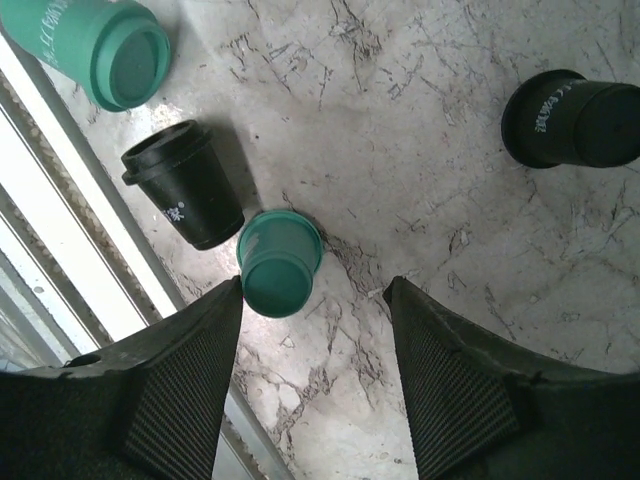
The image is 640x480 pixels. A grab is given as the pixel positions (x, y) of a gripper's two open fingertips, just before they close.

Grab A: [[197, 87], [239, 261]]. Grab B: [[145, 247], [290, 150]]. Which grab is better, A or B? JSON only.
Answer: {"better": "B", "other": "blocked"}

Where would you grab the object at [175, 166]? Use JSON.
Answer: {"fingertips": [[151, 210], [257, 159]]}

